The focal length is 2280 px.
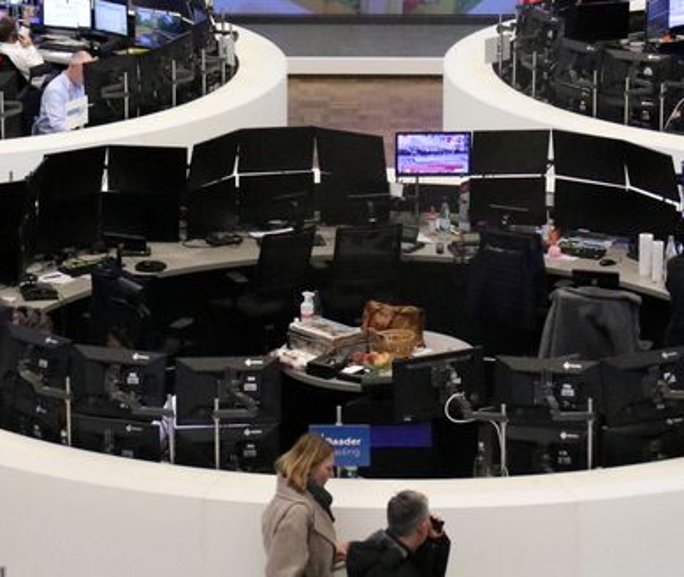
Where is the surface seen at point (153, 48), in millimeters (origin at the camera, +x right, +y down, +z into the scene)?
(-1164, -1484, 14078)

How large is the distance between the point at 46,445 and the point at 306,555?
128cm

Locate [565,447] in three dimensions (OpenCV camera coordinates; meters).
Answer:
(0.75, 0.53, 7.68)

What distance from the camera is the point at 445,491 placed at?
283 inches

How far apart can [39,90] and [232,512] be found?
653cm

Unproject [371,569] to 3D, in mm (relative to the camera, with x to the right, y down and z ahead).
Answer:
(83, 774, 6329)

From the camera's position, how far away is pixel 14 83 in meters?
13.0

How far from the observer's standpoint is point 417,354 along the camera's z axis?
8.96 m

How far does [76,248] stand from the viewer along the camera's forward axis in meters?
10.5

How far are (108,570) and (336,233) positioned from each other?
11.0 ft

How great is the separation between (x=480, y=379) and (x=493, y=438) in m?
0.22

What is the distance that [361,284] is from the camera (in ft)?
33.8

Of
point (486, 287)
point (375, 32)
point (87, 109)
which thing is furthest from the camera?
point (375, 32)

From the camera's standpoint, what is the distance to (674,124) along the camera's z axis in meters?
12.3

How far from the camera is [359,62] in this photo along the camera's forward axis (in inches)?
703

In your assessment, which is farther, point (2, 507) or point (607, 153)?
point (607, 153)

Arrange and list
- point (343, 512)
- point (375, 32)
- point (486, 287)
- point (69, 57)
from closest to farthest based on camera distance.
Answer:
point (343, 512), point (486, 287), point (69, 57), point (375, 32)

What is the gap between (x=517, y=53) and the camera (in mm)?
13656

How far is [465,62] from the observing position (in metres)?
14.1

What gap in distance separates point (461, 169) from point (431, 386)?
3.19 m

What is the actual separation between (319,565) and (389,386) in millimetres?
2175

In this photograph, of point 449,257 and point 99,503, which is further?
point 449,257

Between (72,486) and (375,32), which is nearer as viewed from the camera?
(72,486)
